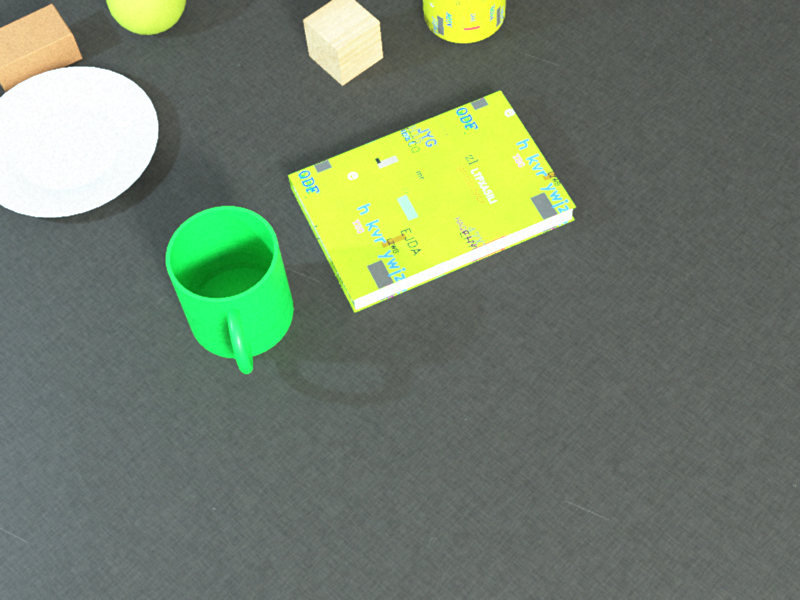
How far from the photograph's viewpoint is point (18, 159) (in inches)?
45.84

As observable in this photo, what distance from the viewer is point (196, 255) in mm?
1049

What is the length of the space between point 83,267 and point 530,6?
486mm

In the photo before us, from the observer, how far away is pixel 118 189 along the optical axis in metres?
1.129

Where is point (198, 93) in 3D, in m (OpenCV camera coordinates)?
(-0.188, -0.192, 1.197)

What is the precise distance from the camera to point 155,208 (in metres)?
1.134

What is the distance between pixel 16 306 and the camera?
1091mm

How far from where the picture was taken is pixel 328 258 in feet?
3.597

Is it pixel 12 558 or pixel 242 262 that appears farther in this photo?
pixel 242 262

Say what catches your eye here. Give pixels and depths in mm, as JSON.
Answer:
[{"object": "cube", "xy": [343, 39], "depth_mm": 1155}, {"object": "book", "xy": [430, 200], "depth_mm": 1098}]

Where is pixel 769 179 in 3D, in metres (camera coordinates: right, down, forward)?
(0.320, -0.104, 1.113)

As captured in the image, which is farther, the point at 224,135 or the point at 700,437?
the point at 224,135

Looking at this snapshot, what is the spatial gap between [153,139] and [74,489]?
0.330 m

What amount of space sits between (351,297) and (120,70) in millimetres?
351

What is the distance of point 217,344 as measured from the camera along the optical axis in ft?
3.404

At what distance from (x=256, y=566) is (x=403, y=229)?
12.07 inches

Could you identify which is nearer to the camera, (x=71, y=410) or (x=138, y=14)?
(x=71, y=410)

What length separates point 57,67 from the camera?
1.217 meters
